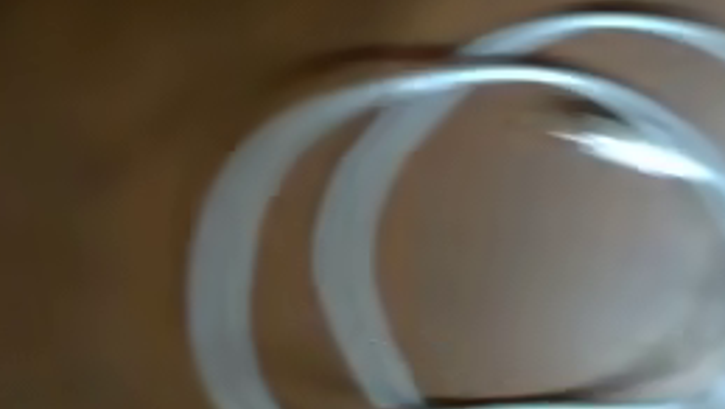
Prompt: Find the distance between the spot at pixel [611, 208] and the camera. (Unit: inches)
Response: 7.6 in.

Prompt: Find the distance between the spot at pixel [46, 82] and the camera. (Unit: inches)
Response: 7.8 in.

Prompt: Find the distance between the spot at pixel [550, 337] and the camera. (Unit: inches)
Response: 8.0 in.

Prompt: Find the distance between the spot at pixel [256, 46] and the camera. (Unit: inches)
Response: 7.5 in.

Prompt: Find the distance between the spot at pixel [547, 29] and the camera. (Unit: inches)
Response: 7.2 in.

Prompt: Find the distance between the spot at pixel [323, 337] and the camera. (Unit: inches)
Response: 8.2 in.

